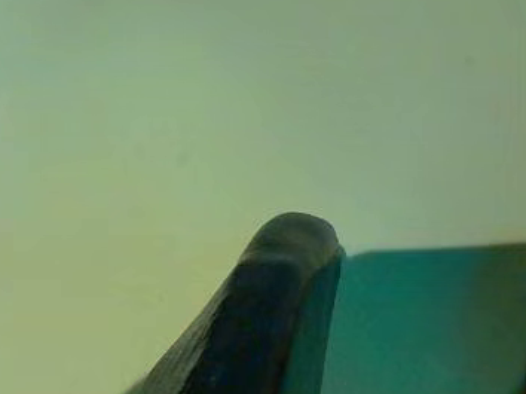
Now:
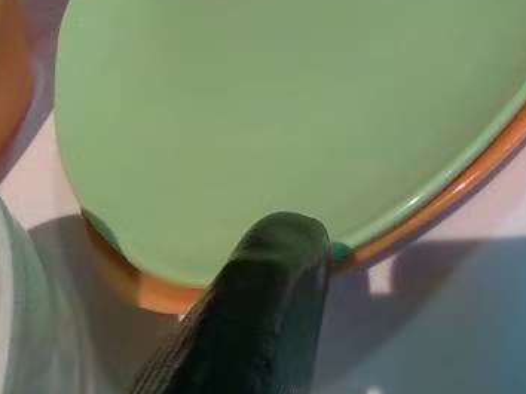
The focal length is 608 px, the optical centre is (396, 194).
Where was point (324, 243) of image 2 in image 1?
on the gripper
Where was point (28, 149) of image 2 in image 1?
out of view
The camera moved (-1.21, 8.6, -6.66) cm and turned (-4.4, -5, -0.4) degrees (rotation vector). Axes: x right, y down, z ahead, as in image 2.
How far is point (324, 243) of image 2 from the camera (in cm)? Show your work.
In image 1: it moves with the camera, so can't triangulate
Estimated depth ≈ 10.3 cm
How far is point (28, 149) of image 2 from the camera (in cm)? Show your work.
In image 1: out of view, so can't triangulate
Estimated depth ≈ 26.9 cm
